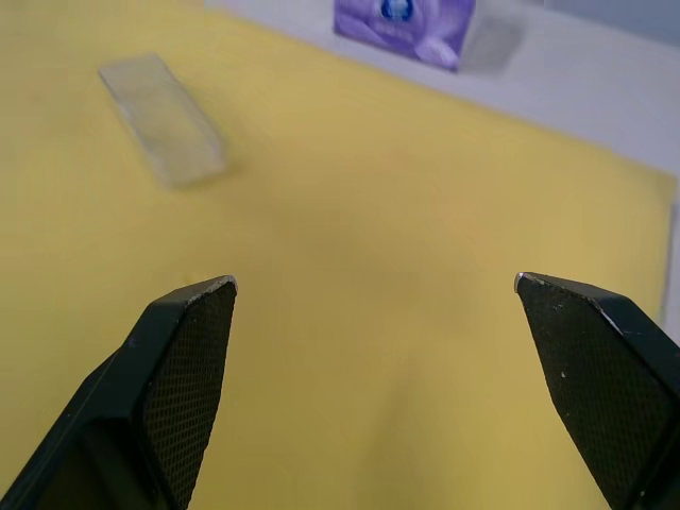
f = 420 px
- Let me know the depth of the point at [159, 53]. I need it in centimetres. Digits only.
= 28.3
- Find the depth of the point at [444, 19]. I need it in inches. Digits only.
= 12.7
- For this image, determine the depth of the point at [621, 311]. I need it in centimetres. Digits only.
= 7.0
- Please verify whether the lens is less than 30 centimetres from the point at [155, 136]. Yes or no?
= yes
